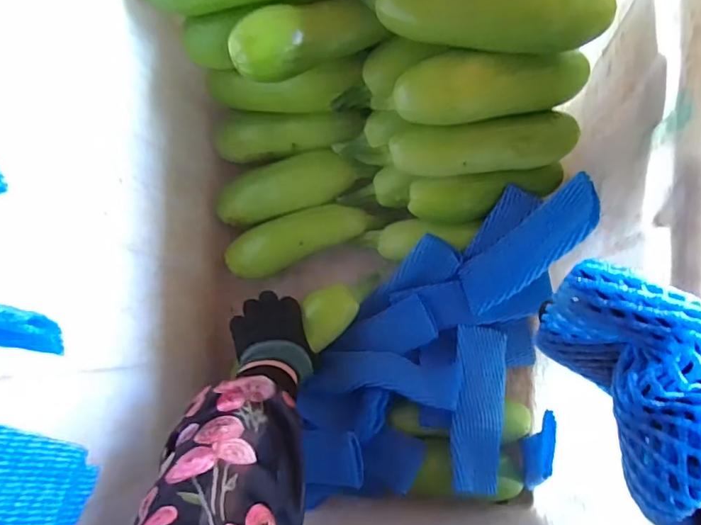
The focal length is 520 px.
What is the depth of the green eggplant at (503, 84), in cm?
48.5
